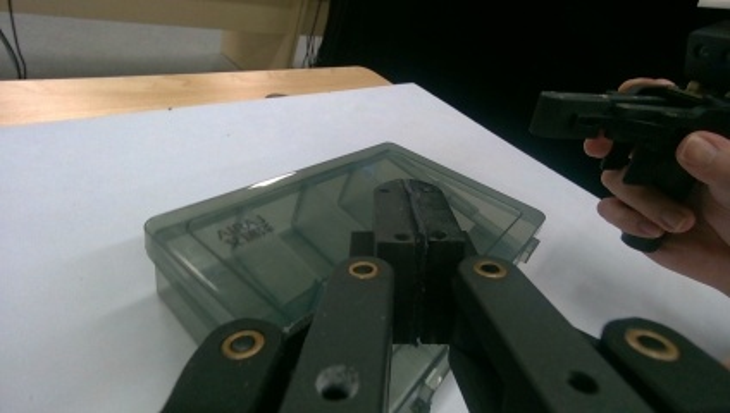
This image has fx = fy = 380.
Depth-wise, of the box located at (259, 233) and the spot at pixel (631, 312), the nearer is the box located at (259, 233).
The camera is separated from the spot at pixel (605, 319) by 298 mm.
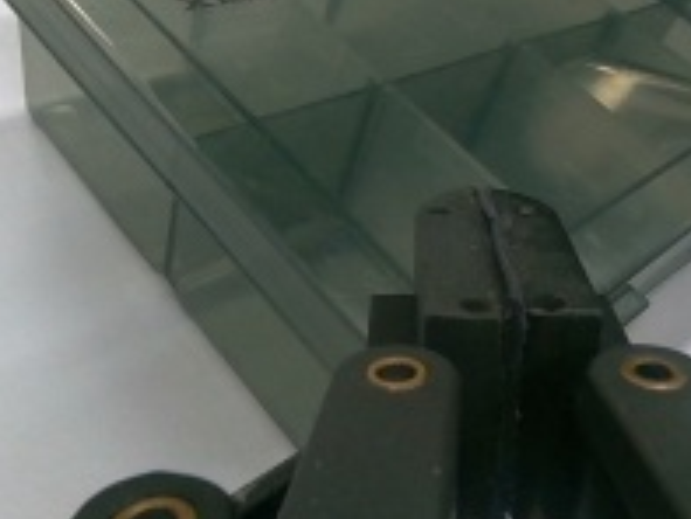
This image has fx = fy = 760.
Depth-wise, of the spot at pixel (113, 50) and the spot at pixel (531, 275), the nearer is the spot at pixel (531, 275).
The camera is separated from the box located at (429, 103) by 170 mm.
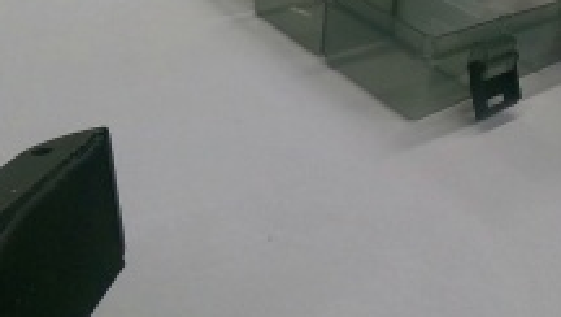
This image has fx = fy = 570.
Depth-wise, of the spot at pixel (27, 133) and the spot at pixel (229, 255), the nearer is the spot at pixel (229, 255).
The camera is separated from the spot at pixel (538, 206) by 201 mm.
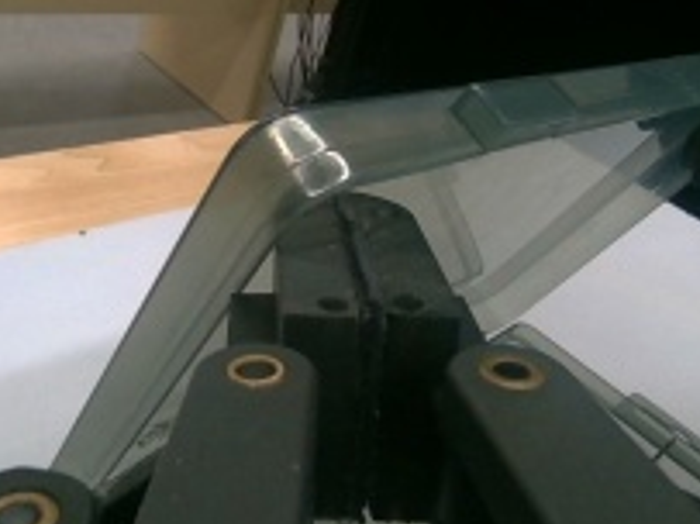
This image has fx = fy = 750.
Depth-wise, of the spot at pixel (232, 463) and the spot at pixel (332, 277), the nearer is the spot at pixel (232, 463).
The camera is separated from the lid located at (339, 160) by 93 mm.
